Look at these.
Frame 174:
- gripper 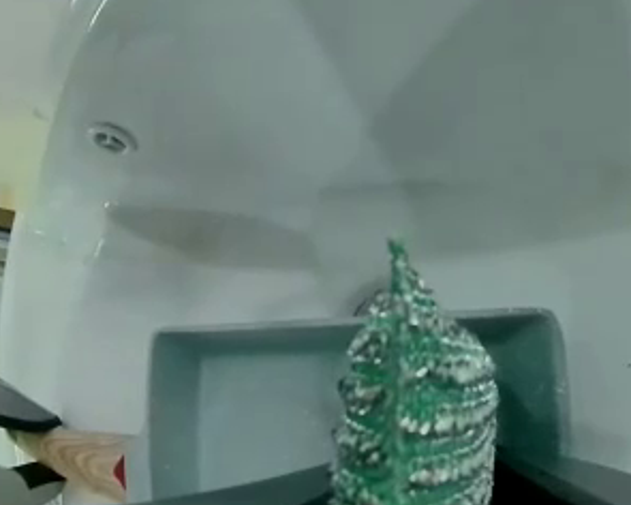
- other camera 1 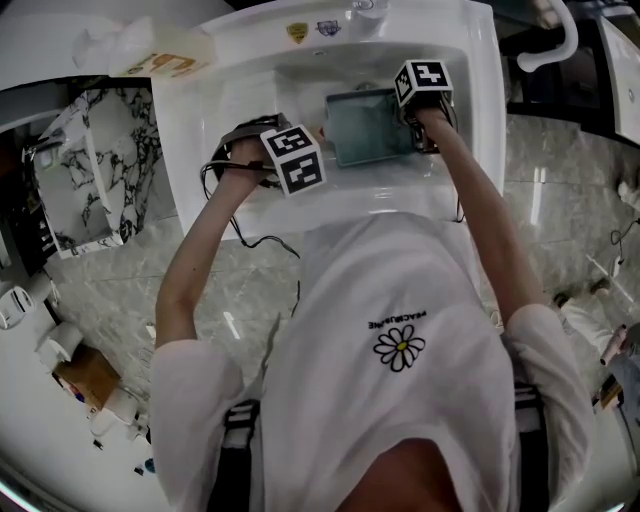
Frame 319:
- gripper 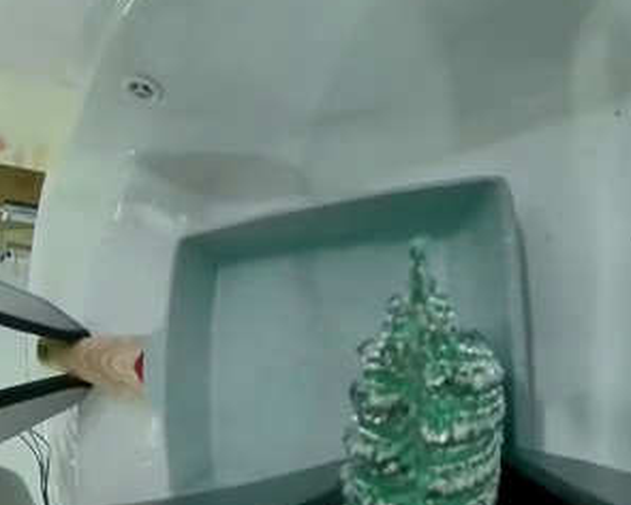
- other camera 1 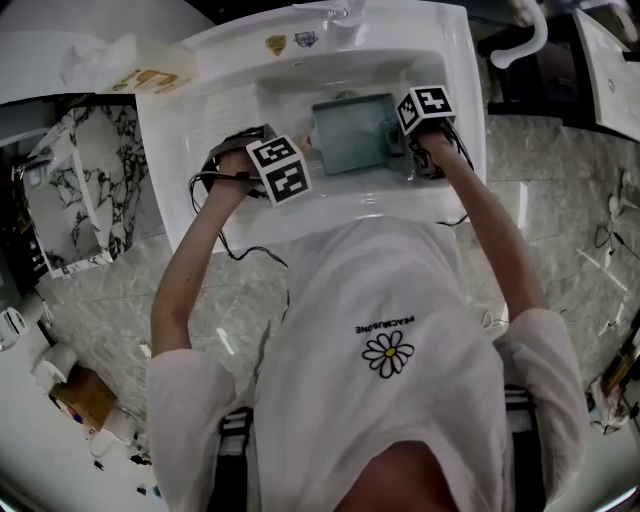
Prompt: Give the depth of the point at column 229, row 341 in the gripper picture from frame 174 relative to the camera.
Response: The camera is 16.2 cm from the point at column 229, row 341 in the gripper picture from frame 174.

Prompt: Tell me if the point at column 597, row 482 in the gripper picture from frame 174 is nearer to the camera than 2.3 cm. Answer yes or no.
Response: No.

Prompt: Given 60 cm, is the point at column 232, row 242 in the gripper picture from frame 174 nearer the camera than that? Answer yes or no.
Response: Yes.

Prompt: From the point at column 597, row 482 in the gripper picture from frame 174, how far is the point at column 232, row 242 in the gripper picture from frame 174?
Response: About 23.2 cm apart.

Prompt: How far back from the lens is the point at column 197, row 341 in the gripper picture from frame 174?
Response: Somewhere near 17.2 cm.

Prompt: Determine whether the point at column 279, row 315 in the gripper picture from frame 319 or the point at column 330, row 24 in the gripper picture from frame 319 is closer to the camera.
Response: That's the point at column 330, row 24 in the gripper picture from frame 319.

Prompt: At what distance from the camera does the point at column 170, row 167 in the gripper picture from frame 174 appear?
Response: 18.2 cm from the camera.

